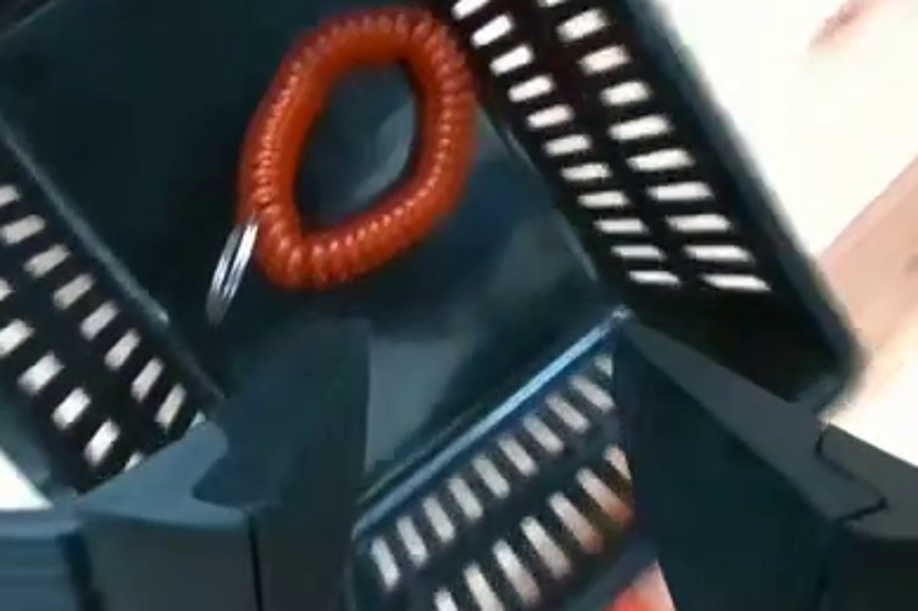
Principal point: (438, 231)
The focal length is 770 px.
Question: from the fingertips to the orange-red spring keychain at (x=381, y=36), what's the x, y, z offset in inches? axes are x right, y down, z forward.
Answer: (-0.8, -2.3, 1.8)

